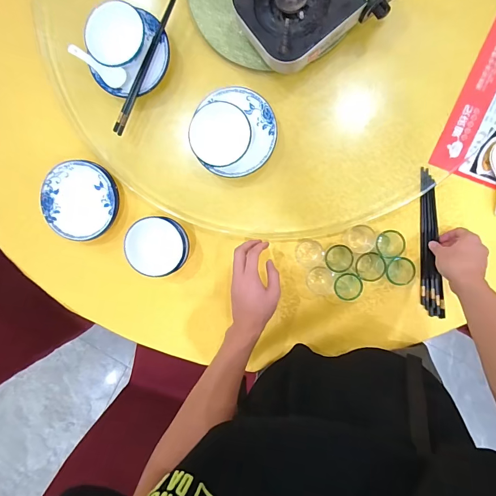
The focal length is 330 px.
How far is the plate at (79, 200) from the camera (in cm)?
69.8
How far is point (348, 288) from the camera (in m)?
0.611
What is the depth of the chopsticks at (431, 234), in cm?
63.7
